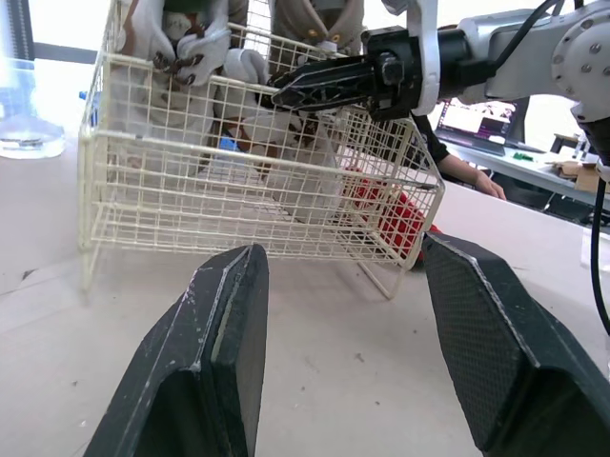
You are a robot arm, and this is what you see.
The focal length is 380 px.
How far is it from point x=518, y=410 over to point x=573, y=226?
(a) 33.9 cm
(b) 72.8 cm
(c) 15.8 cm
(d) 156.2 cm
b
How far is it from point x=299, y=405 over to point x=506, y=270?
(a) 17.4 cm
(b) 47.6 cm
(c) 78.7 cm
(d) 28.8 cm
a
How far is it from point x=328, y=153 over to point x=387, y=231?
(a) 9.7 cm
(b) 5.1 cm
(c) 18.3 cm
a
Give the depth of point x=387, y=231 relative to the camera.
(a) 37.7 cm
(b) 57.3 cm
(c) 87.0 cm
a
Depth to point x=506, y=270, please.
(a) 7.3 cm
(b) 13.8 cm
a
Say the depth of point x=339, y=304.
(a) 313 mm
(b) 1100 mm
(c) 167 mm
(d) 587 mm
a
